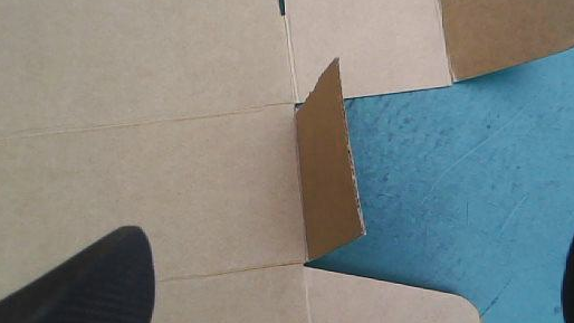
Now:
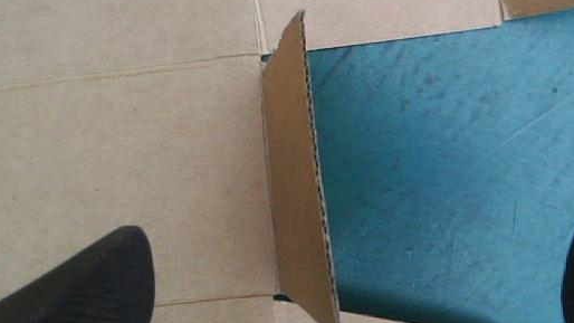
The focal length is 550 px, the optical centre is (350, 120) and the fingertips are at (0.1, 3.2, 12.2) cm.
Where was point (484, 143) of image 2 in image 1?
[444, 162]
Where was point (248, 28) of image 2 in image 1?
[286, 86]
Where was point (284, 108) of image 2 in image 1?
[318, 124]
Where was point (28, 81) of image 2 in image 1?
[132, 121]
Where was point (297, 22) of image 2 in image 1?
[334, 67]
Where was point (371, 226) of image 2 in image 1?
[369, 220]
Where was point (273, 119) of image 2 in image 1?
[307, 138]
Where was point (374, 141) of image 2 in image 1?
[371, 161]
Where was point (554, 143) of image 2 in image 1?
[490, 161]
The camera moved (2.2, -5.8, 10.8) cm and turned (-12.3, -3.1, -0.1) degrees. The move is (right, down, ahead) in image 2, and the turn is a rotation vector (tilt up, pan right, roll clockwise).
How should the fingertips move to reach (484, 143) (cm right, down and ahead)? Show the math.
In image 1: (444, 162)
Lens distortion: small
Without the rotation = (444, 162) rotated by (12.3, 3.1, 0.1) degrees = (476, 43)
Disparity in y = 43 − 143 = -100 px
Pixels from centre = 43 − 120 = -77 px
Depth = (focal length × move down − pixels from centre × move ahead) ÷ disparity = (550 × (-5.8) − (-77) × 10.8) ÷ (-100) = (-3190 − (-831.6)) ÷ (-100) = -2358.4 ÷ (-100) = 23.6 cm
Right of the camera = (x − centre x) × depth ÷ focal length = (484 − 350) × 23.6 ÷ 550 = 5.7 cm
Down from the camera = (y − centre y) × depth ÷ focal length = (143 − 120) × 23.6 ÷ 550 = 1.0 cm
Offset = (right, down, depth) − fingertips = (5.7, 1.0, 23.6) − (0.1, 3.2, 12.2) = (5.6, -2.2, 11.4) cm
Would closing now pinch that exact spot? no
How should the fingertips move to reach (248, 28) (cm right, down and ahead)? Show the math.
In image 1: (286, 86)
Lens distortion: small
Without the rotation = (286, 86) rotated by (12.3, 3.1, 0.1) degrees = (314, -36)
Disparity in x = 314 − 248 = 66 px
Pixels from centre = 314 − 350 = -36 px
Depth = (focal length × move right − pixels from centre × move ahead) ÷ disparity = (550 × 2.2 − (-36) × 10.8) ÷ 66 = (1210 − (-388.8)) ÷ 66 = 1598.8 ÷ 66 = 24.2 cm
Right of the camera = (x − centre x) × depth ÷ focal length = (248 − 350) × 24.2 ÷ 550 = -4.5 cm
Down from the camera = (y − centre y) × depth ÷ focal length = (28 − 120) × 24.2 ÷ 550 = -4.0 cm
Offset = (right, down, depth) − fingertips = (-4.5, -4.0, 24.2) − (0.1, 3.2, 12.2) = (-4.6, -7.2, 12.0) cm
Would closing now pinch that exact spot? no
